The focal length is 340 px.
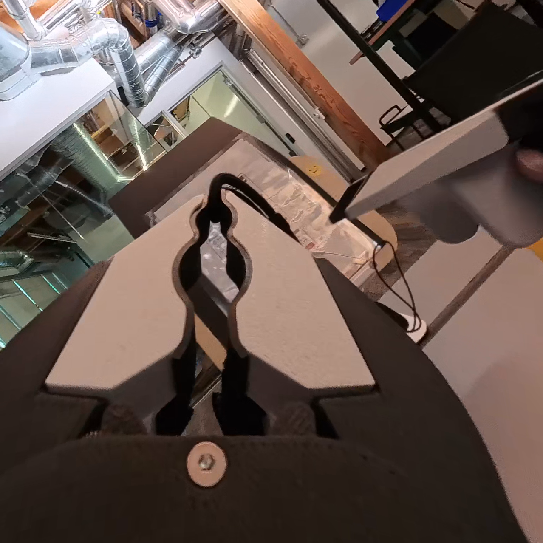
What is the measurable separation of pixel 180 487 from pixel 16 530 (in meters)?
0.02

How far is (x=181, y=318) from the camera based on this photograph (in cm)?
7.8

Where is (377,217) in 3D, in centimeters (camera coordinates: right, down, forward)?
(15.9, -9.2, 56.5)

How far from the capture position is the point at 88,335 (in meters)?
0.07

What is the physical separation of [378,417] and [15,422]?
63 mm

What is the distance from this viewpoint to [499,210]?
159 millimetres

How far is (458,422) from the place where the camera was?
0.07m

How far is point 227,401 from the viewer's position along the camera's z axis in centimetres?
56.0

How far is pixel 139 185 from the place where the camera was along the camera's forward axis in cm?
61.4

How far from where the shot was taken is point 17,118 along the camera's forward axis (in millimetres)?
2245

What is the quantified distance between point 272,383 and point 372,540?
2.7cm

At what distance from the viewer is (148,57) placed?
300.2 cm

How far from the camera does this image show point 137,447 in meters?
0.05

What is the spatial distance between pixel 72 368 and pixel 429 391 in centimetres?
6.8

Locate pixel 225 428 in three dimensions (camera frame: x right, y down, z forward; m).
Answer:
(-0.083, 0.252, 0.598)

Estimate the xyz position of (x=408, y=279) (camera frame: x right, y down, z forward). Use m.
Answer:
(0.256, 0.006, 0.729)
